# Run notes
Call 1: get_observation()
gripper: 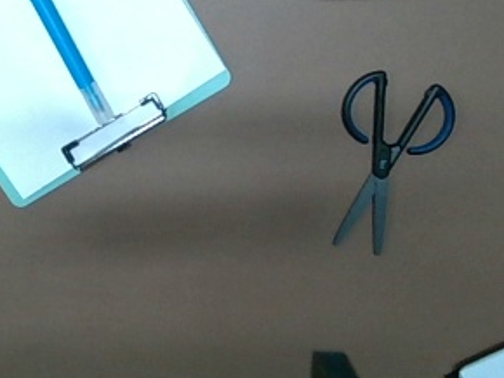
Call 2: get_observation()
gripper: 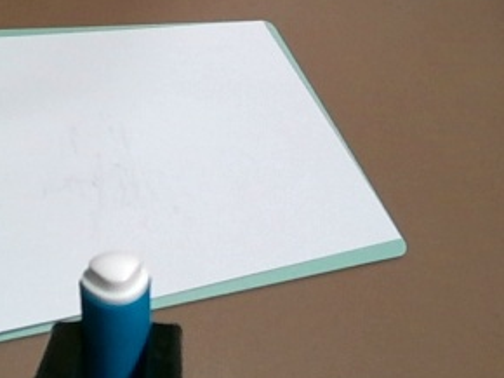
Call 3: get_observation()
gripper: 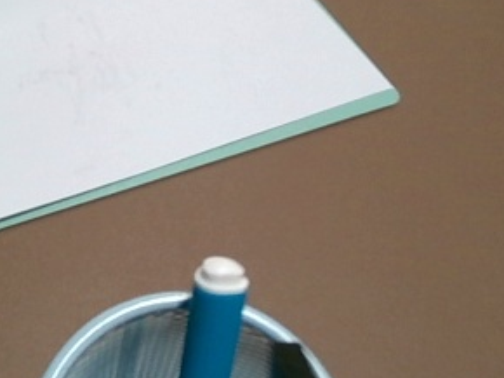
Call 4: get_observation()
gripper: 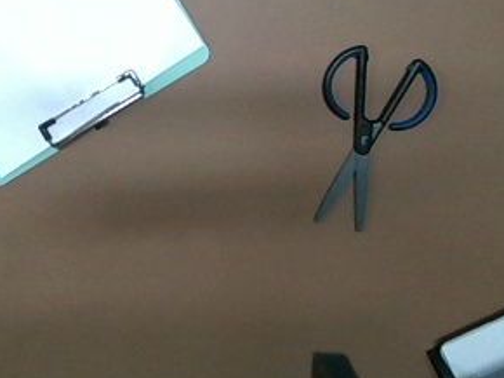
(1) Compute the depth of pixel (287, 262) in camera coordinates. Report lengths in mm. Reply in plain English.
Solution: The camera is separated from pixel (287, 262) by 628 millimetres.
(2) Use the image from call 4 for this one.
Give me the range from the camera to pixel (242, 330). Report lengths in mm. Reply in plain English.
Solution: The range from the camera to pixel (242, 330) is 644 millimetres.
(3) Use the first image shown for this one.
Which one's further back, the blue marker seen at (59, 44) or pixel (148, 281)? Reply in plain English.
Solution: Of the blue marker seen at (59, 44) and pixel (148, 281), the one with the larger depth is pixel (148, 281).
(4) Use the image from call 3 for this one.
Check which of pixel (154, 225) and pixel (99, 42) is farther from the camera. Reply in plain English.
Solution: Measured from the camera, the farther of pixel (154, 225) and pixel (99, 42) is pixel (99, 42).
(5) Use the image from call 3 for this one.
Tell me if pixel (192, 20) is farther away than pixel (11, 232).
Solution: Yes.
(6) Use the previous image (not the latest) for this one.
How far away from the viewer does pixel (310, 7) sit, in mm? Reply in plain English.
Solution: Pixel (310, 7) lies at roughly 462 millimetres from the camera.
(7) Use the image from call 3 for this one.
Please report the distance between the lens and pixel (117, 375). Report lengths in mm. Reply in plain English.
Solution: Pixel (117, 375) lies at roughly 218 millimetres from the camera.
